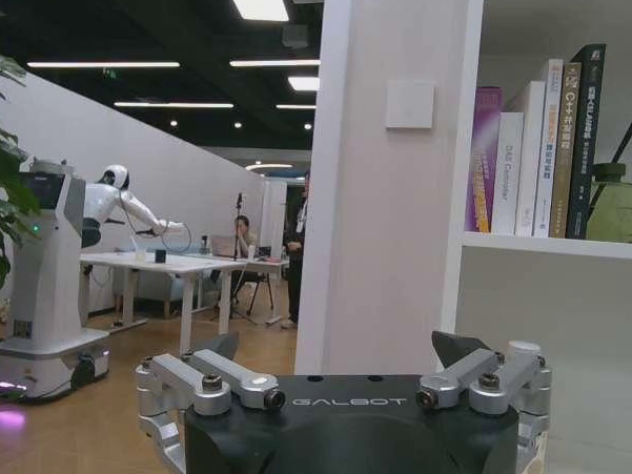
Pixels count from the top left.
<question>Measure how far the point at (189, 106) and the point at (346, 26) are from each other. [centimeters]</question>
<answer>606.1 cm</answer>
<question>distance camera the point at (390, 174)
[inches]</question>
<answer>30.4 in</answer>
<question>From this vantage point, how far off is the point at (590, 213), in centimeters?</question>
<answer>59.0 cm</answer>
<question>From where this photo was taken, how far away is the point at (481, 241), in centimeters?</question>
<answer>51.3 cm</answer>
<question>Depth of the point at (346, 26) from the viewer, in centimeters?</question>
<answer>78.0 cm</answer>
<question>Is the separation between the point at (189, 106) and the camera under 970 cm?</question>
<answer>Yes</answer>
